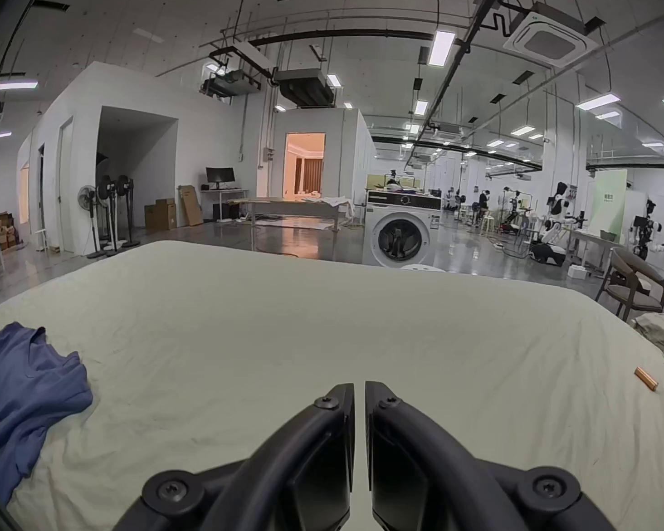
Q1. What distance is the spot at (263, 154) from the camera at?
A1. Around 648cm

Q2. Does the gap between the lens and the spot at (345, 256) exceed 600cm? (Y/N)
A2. N

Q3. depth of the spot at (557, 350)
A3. Around 38cm

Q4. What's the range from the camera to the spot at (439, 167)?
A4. Around 716cm

